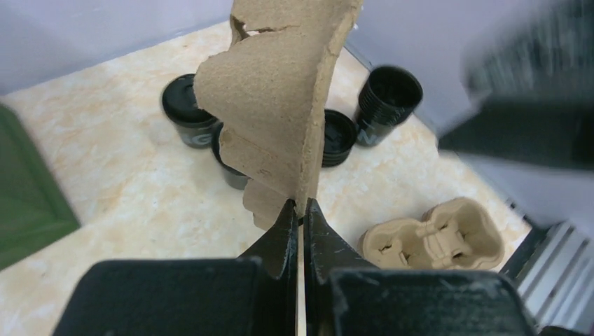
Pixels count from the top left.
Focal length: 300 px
What's the camera's distance to the surface at (316, 96)? I need it in centimetres.
11.1
which is deeper the surface at (23, 96) or the surface at (272, 136)
surface at (23, 96)
I need the actual distance from the surface at (467, 103) to the surface at (272, 136), not the on-screen one. I need it in centimetres.
58.3
The surface at (117, 49) — depth? I need it in centimetres.
54.6
So how far away from us is the surface at (244, 77) in this picture? I need it in centimetres.
13.0
The surface at (429, 248) and the surface at (467, 103): which is further from the camera?
surface at (467, 103)
Report the point-to-point distance between the surface at (316, 96) and the surface at (429, 248). I need it in centimetres.
37.4
